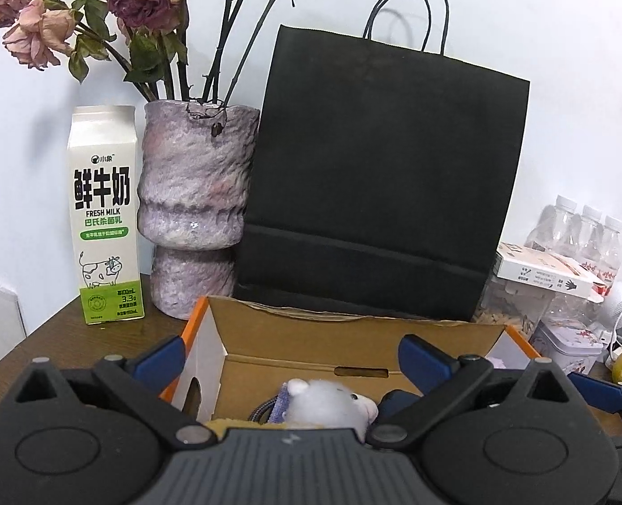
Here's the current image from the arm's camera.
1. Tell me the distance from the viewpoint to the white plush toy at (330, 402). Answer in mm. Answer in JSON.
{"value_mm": 198}
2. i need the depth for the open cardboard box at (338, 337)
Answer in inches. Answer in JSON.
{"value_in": 12.2}
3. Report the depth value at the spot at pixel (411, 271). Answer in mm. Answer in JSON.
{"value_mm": 317}
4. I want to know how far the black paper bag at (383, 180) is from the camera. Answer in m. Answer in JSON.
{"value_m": 0.297}
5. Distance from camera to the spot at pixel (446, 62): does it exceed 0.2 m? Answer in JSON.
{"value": true}
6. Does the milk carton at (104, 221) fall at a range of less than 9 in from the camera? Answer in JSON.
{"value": false}
